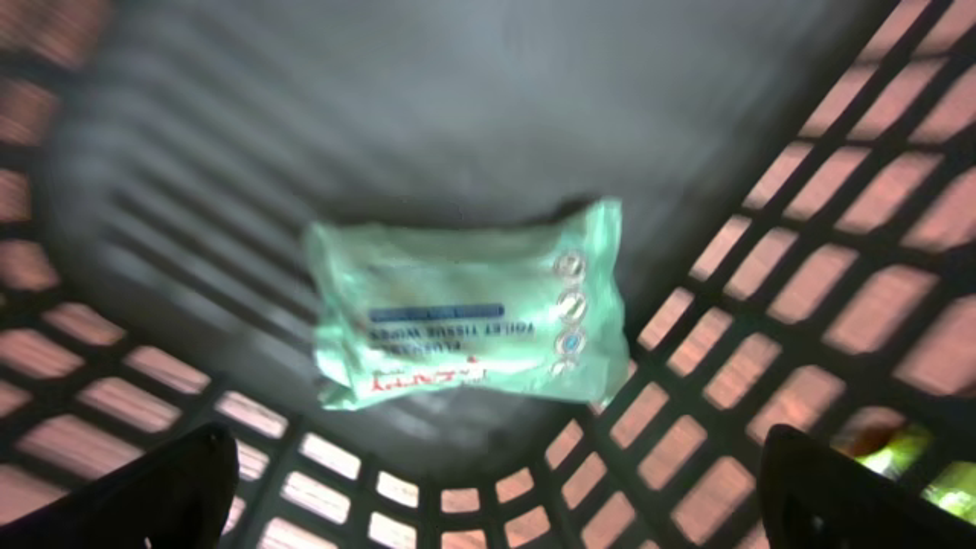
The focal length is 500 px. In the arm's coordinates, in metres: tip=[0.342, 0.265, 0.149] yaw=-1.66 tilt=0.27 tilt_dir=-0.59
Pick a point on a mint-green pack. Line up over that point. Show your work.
Mint-green pack: at (462, 307)
Spot straight below the gripper: (455, 309)
Error right in the image ~ 0.003 m
Error up in the image ~ 0.000 m
Image right, in the arm's axes = (cos(yaw), sin(yaw)) = (cos(-1.66), sin(-1.66)) = (-0.089, -0.996)
Image up, in the arm's axes = (-sin(yaw), cos(yaw)) = (0.996, -0.089)
Move = error right * image right + error up * image up = 0.003 * (-0.089, -0.996) + 0.000 * (0.996, -0.089) = (0.000, -0.003) m
New position = tip + move = (0.342, 0.265) + (0.000, -0.003) = (0.342, 0.262) m
Length of the move = sqrt(0.000**2 + (-0.003)**2) = 0.003 m
Lined up before the move (within 0.02 m)? 0.003 < 0.02, so yes
